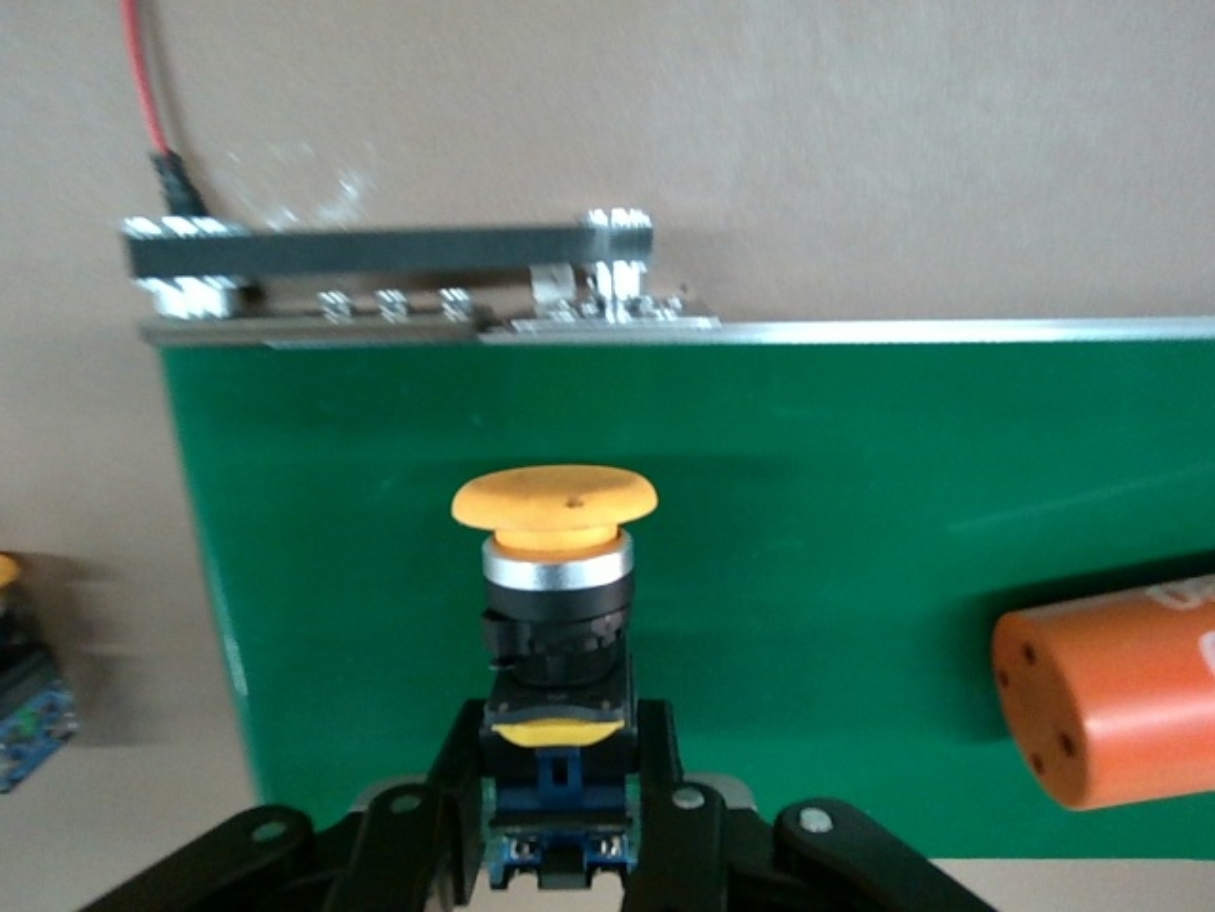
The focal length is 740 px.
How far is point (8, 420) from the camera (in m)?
0.250
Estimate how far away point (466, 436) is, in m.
0.174
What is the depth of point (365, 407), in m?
0.173
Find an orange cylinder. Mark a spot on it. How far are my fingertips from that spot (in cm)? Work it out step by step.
Where the fingertips would meet: at (567, 742), depth ~ 16.4 cm
Orange cylinder: at (1107, 675), depth ~ 15.6 cm
Forward = object depth - fingertip depth = 15.6 - 16.4 = -0.8 cm
Right of the fingertips ~ 11.6 cm
Down from the fingertips ~ -1.7 cm
Distance = sqrt(forward**2 + right**2 + down**2) = sqrt((-0.8)**2 + 11.6**2 + (-1.7)**2) = 11.8 cm
